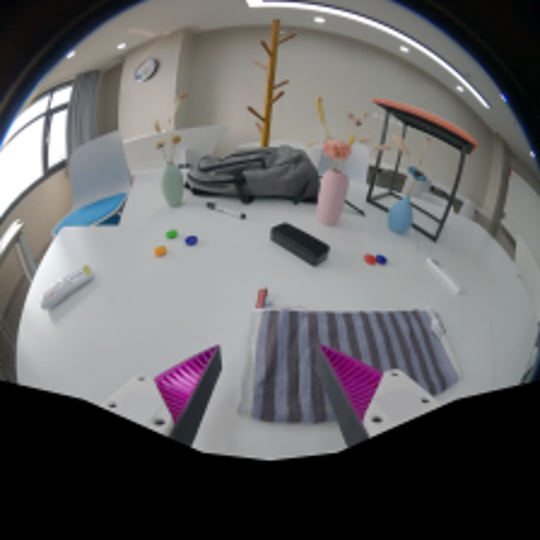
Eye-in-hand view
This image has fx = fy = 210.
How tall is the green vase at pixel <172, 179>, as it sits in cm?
It's 12.4 centimeters tall.
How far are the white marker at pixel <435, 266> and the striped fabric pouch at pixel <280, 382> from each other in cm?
That's roughly 51.7 centimeters.
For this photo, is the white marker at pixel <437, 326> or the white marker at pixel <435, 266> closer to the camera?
The closer one is the white marker at pixel <437, 326>.
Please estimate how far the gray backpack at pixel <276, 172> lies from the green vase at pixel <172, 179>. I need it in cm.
Roughly 31.7 centimeters in a straight line.
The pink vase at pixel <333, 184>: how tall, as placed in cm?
It stands 14.1 centimeters high.
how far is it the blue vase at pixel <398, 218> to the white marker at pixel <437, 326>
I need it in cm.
Around 40.1 centimeters.
